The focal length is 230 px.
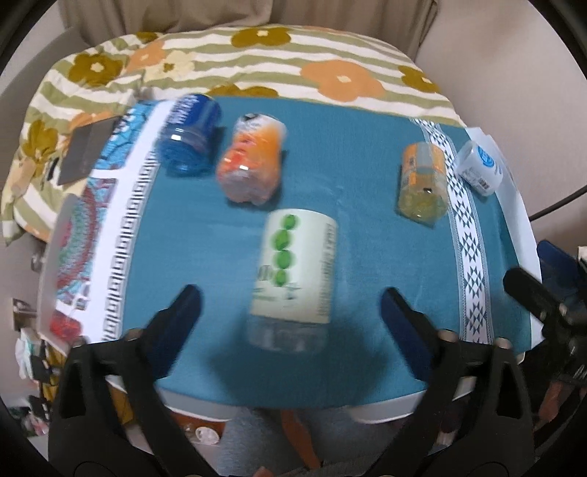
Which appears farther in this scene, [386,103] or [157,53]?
[157,53]

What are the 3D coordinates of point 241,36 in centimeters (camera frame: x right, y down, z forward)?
(-22.1, -82.3, 71.9)

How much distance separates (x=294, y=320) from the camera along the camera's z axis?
0.471 feet

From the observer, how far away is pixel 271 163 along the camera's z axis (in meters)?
0.21

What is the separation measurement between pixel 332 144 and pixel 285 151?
0.06 m

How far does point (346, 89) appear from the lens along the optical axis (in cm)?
62.2

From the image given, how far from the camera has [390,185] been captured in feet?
0.87

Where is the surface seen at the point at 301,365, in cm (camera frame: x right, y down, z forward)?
(0.9, 12.9, 18.0)

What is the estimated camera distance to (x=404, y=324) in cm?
8.0

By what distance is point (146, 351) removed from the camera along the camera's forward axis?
0.185 ft

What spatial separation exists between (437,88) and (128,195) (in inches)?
42.74

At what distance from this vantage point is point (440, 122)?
0.56 m

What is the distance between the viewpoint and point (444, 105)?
608mm

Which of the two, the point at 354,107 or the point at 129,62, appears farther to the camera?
the point at 129,62

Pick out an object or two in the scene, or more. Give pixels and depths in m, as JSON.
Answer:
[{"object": "floral blanket", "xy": [294, 62], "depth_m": 0.659}, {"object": "teal cloth", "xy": [349, 154], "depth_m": 0.277}, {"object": "yellow-orange jar", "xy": [424, 180], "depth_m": 0.206}, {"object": "blue label", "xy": [479, 167], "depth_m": 0.238}]

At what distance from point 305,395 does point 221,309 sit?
0.379 feet

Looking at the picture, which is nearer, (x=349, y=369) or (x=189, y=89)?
(x=349, y=369)

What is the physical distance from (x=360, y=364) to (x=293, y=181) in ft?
0.69
